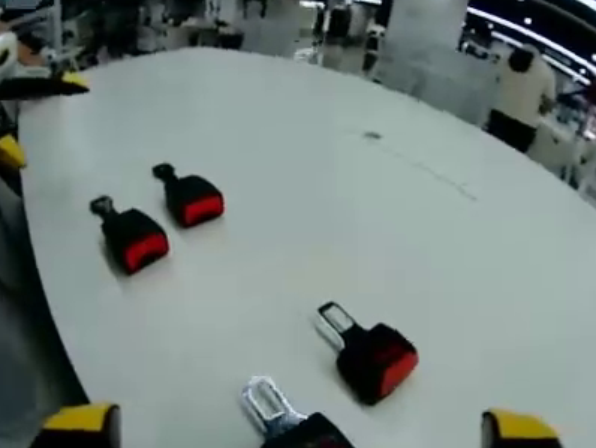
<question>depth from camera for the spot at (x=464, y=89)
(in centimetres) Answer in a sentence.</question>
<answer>From where the picture was taken, the spot at (x=464, y=89) is about 258.1 centimetres away.</answer>
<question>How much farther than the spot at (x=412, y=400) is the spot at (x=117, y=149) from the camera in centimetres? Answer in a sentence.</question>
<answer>The range offset of the spot at (x=117, y=149) beyond the spot at (x=412, y=400) is 22.3 centimetres.</answer>
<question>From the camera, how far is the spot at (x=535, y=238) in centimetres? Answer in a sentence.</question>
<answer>The spot at (x=535, y=238) appears at a camera distance of 50.5 centimetres.</answer>
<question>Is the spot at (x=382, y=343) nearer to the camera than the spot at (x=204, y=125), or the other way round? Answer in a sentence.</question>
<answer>Out of the spot at (x=204, y=125) and the spot at (x=382, y=343), closest to the camera is the spot at (x=382, y=343).</answer>
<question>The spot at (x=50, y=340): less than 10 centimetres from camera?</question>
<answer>No</answer>
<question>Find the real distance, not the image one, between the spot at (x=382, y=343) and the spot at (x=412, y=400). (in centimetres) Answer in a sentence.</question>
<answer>The straight-line distance between the spot at (x=382, y=343) and the spot at (x=412, y=400) is 6.0 centimetres.</answer>
